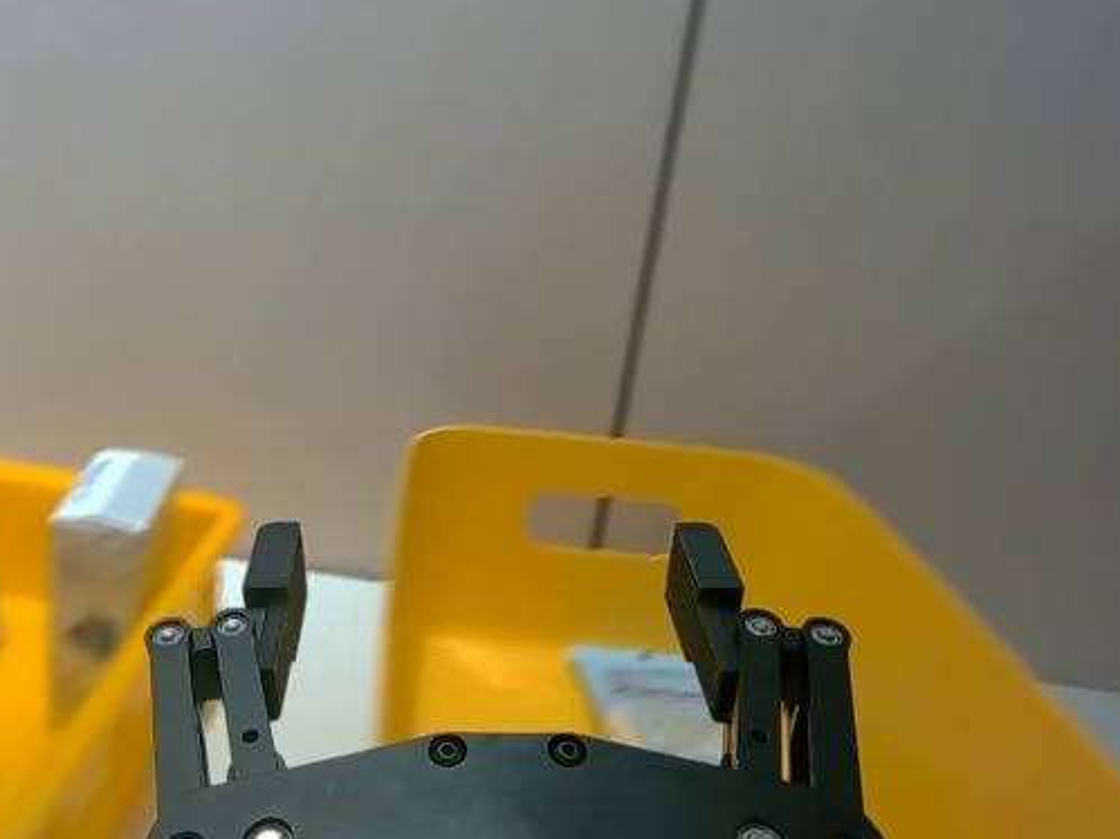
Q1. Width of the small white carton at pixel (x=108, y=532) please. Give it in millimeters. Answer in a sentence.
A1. Side to side, the width of the small white carton at pixel (x=108, y=532) is about 35 millimeters.

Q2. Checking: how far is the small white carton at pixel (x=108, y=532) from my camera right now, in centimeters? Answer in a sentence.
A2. The camera sees the small white carton at pixel (x=108, y=532) at a depth of 32.5 centimeters.

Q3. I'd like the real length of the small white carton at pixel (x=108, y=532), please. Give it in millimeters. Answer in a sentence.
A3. Measured along its longest side, the small white carton at pixel (x=108, y=532) is about 111 millimeters.

